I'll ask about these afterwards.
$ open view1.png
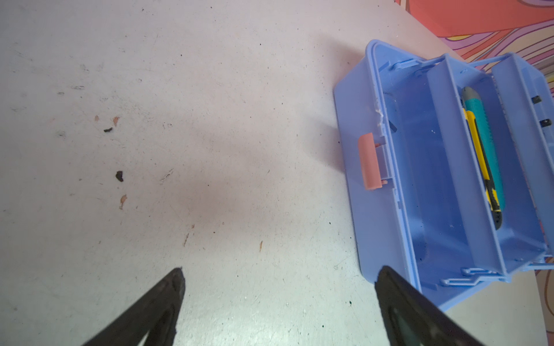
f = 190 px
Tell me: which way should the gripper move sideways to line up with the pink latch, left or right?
right
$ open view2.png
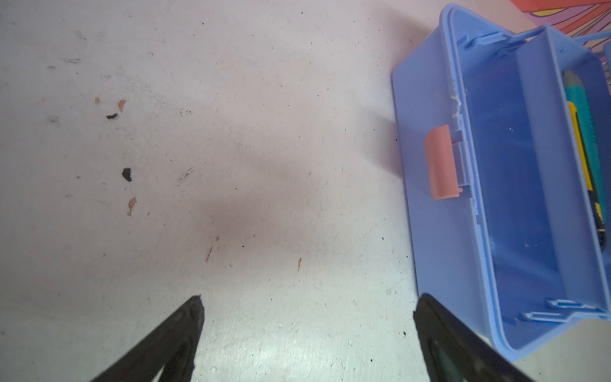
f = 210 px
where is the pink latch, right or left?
right
